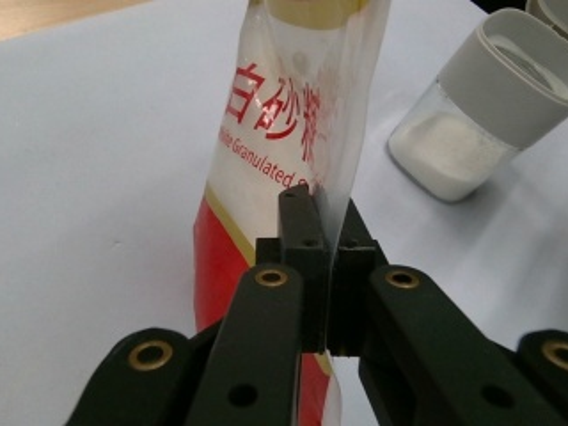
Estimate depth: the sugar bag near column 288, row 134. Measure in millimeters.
123 mm
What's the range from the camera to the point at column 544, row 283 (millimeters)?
279 mm
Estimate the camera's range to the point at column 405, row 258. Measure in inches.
10.0 in
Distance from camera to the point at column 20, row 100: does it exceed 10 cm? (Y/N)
Y
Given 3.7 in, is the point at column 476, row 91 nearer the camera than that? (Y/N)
N
